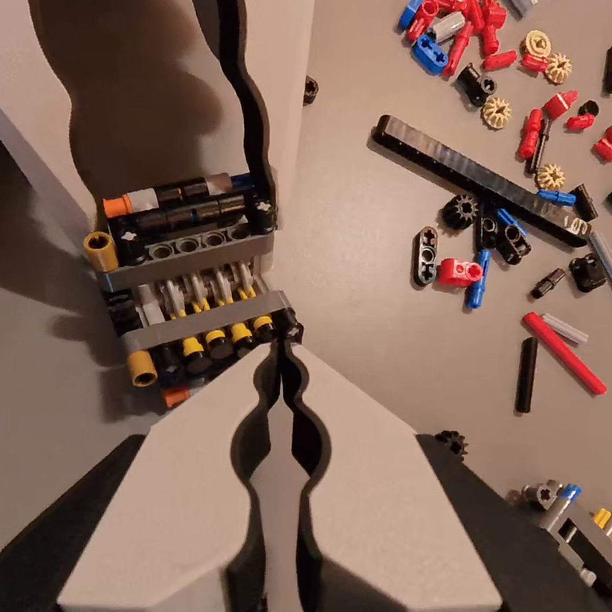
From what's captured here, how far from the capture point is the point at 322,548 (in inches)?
2.61

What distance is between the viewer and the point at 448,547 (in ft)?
0.222

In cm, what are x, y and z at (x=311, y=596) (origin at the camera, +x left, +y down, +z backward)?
(-0.1, 4.8, -6.9)

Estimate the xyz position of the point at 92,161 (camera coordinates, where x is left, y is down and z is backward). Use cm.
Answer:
(7.5, -4.8, -17.1)

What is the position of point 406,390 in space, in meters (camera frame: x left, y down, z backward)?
(-0.039, 0.035, -0.182)

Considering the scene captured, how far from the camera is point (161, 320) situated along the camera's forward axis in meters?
0.143

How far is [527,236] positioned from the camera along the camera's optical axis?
215mm

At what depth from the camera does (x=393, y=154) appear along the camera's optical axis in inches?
8.12

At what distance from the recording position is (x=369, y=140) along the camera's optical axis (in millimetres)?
205

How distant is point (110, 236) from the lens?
0.130 meters

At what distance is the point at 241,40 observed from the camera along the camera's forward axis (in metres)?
0.131

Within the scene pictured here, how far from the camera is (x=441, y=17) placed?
9.03 inches
